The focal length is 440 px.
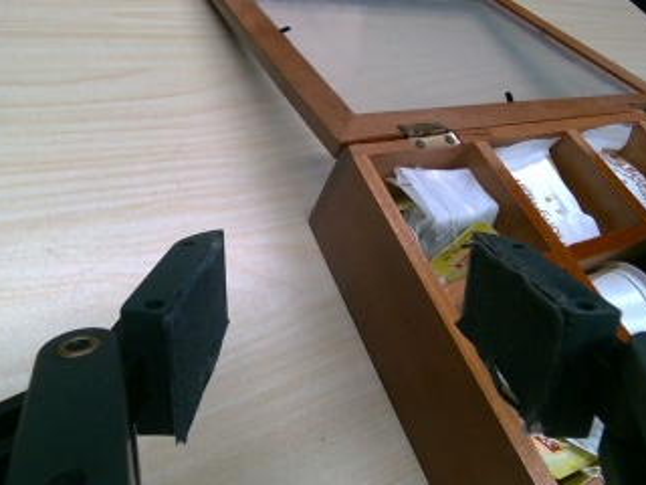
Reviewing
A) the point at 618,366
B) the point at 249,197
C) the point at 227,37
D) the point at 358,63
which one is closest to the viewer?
the point at 618,366

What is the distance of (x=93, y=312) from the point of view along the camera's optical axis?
0.153m

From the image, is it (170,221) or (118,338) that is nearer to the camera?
(118,338)

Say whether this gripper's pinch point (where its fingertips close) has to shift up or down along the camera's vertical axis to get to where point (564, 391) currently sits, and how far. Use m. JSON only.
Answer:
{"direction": "down", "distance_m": 0.017}

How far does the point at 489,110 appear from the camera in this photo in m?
0.215

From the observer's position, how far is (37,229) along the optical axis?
16.2 cm

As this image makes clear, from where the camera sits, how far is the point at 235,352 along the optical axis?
0.527 feet

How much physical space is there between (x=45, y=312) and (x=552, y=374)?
0.504 feet

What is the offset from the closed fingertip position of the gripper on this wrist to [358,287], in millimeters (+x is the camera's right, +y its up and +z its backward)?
(8, -10, -61)

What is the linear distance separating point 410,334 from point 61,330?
11.9 cm

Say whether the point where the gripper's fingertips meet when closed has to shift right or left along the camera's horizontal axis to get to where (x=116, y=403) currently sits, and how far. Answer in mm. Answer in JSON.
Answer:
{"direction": "left", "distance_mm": 33}

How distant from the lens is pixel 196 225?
0.185 m

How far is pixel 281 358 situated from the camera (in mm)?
165

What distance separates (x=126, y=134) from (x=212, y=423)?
0.134 m

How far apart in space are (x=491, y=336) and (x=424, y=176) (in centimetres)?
10.0

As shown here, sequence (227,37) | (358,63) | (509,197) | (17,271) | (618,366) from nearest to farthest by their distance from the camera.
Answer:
(618,366)
(17,271)
(509,197)
(227,37)
(358,63)

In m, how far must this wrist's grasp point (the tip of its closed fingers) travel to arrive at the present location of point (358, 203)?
0.055

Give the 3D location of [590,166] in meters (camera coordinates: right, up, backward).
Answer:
(0.127, 0.036, -0.211)

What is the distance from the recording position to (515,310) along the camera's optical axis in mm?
83

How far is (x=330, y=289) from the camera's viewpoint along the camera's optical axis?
18.8 cm

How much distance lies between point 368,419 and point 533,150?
150 millimetres

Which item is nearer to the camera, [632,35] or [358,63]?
[358,63]

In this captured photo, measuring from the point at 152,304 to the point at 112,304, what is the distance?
9.8 centimetres

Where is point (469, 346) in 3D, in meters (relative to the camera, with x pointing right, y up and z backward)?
(0.043, -0.031, -0.131)

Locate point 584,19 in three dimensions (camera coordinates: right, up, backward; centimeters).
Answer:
(27.2, 23.3, -46.1)

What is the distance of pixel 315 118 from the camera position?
0.179 metres

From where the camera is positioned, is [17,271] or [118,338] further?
[17,271]
